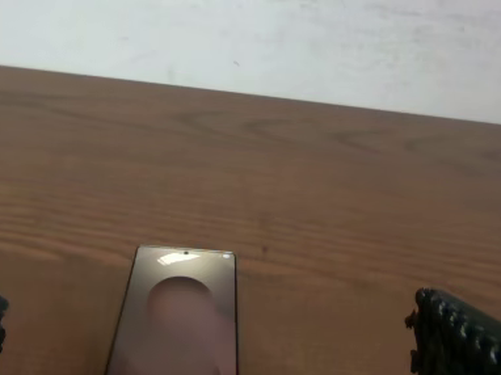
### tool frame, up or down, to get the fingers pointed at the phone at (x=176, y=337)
down

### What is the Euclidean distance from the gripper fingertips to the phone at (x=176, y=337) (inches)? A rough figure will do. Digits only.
8

